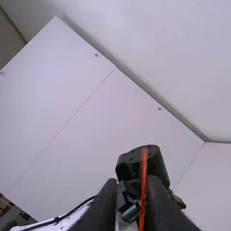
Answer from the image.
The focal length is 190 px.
the spot at pixel 110,151 depth (from camera) (cm): 89.8
lens-to-spot at pixel 12,36 distance (cm): 167.6
the spot at pixel 230,205 vs the spot at pixel 74,206 closest: spot at pixel 230,205
